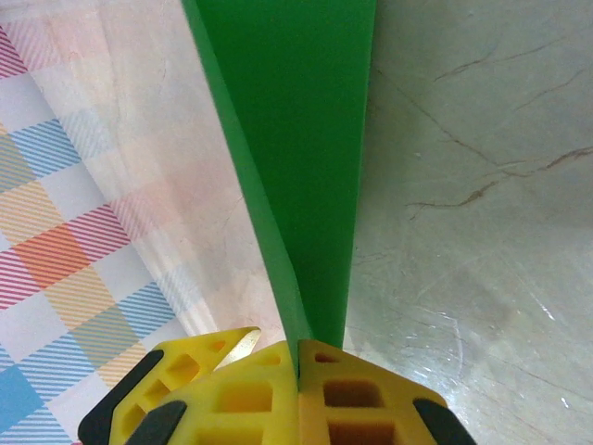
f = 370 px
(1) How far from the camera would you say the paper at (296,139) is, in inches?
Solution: Approx. 4.1 inches.
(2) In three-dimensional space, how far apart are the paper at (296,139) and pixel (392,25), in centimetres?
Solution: Approx. 3.7 centimetres.
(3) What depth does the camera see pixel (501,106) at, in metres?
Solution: Approx. 0.079 metres.
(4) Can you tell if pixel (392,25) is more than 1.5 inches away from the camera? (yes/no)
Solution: Yes.
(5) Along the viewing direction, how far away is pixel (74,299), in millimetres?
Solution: Approx. 648 millimetres.
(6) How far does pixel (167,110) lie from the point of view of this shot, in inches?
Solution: Approx. 8.8 inches.
